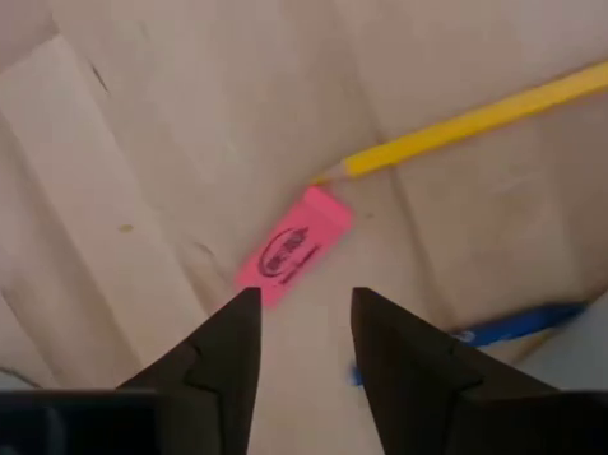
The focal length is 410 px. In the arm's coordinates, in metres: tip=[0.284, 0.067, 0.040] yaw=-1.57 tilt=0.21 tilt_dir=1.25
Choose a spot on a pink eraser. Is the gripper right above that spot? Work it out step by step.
Pink eraser: at (292, 250)
Where the gripper would land: (328, 249)
Error right in the image ≈ -0.013 m
Error up in the image ≈ -0.001 m
Image right, in the arm's axes = (cos(yaw), sin(yaw)) = (cos(-1.57), sin(-1.57)) = (0.001, -1.000)
Image up, in the arm's axes = (-sin(yaw), cos(yaw)) = (1.000, 0.001)
Move = error right × image right + error up × image up = -0.013 × (0.001, -1.000) + (-0.001) × (1.000, 0.001) = (-0.001, 0.013) m
New position = tip + move = (0.284, 0.067) + (-0.001, 0.013) = (0.283, 0.080) m
Length of the move = √((-0.001)² + 0.013²) = 0.013 m
Lined up (within 0.02 m)? 0.013 < 0.02, so yes
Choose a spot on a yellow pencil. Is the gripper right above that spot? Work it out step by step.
Yellow pencil: at (519, 107)
Where the gripper would land: (328, 249)
Error right in the image ≈ 0.057 m
Error up in the image ≈ 0.051 m
Image right, in the arm's axes = (cos(yaw), sin(yaw)) = (cos(-1.57), sin(-1.57)) = (0.001, -1.000)
Image up, in the arm's axes = (-sin(yaw), cos(yaw)) = (1.000, 0.001)
Move = error right × image right + error up × image up = 0.057 × (0.001, -1.000) + 0.051 × (1.000, 0.001) = (0.051, -0.057) m
New position = tip + move = (0.284, 0.067) + (0.051, -0.057) = (0.335, 0.010) m
Length of the move = √(0.051² + (-0.057)²) = 0.076 m
Lined up (within 0.02 m)? 0.076 ≥ 0.02, so no
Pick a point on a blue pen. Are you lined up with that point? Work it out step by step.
Blue pen: at (513, 324)
Where the gripper would land: (328, 249)
Error right in the image ≈ 0.067 m
Error up in the image ≈ -0.024 m
Image right, in the arm's axes = (cos(yaw), sin(yaw)) = (cos(-1.57), sin(-1.57)) = (0.001, -1.000)
Image up, in the arm's axes = (-sin(yaw), cos(yaw)) = (1.000, 0.001)
Move = error right × image right + error up × image up = 0.067 × (0.001, -1.000) + (-0.024) × (1.000, 0.001) = (-0.024, -0.067) m
New position = tip + move = (0.284, 0.067) + (-0.024, -0.067) = (0.260, 0.000) m
Length of the move = √((-0.024)² + (-0.067)²) = 0.071 m
Lined up (within 0.02 m)? 0.071 ≥ 0.02, so no
